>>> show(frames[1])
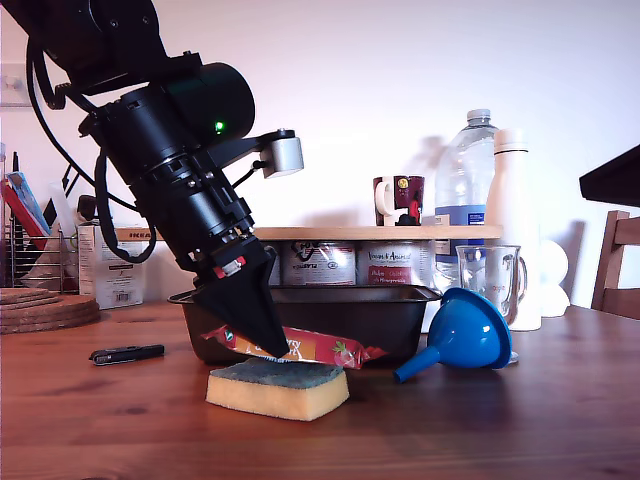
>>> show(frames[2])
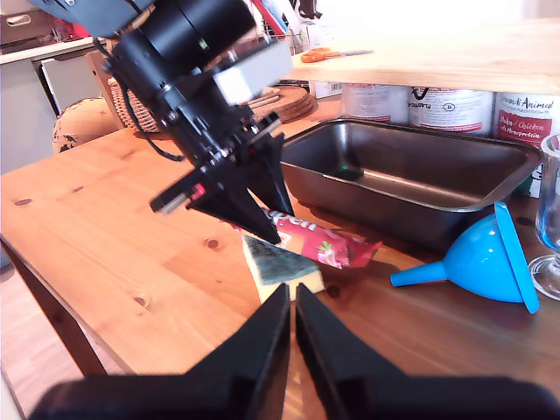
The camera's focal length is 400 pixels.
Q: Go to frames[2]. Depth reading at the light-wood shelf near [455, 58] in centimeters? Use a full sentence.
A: Along the camera's viewing axis, the light-wood shelf near [455, 58] is 48.2 cm out.
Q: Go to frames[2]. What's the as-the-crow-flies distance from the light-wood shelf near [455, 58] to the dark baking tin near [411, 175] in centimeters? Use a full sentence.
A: The segment joining the light-wood shelf near [455, 58] and the dark baking tin near [411, 175] has a length of 15.2 cm.
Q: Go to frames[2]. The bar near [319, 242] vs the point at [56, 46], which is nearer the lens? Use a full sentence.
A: Between the bar near [319, 242] and the point at [56, 46], the lens is nearest to the bar near [319, 242].
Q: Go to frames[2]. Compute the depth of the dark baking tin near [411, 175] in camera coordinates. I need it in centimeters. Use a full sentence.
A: In camera coordinates, the dark baking tin near [411, 175] has a depth of 54.1 cm.
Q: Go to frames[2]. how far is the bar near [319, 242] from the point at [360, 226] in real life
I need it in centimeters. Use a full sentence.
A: distance from the point at [360, 226] to the bar near [319, 242] is roughly 11.2 cm
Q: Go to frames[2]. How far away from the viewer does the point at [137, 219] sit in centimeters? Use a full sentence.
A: In camera coordinates, the point at [137, 219] has a depth of 54.5 cm.
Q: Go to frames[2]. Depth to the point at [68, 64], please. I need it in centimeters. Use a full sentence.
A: The z-distance from the camera to the point at [68, 64] is 224.5 cm.
